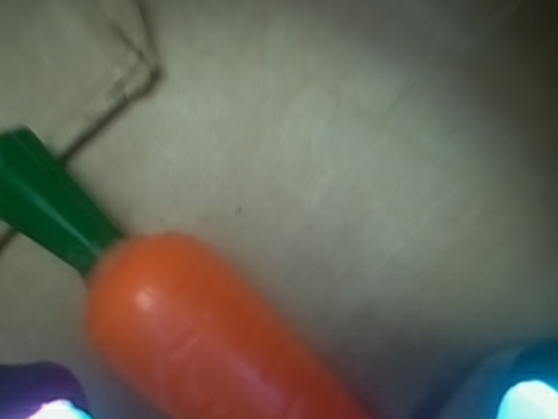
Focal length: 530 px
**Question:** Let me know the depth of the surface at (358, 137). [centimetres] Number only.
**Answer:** 11.5

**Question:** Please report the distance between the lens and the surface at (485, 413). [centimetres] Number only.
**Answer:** 11.3

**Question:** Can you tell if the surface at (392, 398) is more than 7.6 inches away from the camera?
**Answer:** No.

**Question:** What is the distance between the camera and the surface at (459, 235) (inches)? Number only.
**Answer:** 4.5

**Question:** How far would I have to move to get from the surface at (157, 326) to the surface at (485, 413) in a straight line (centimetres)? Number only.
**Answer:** 7.3

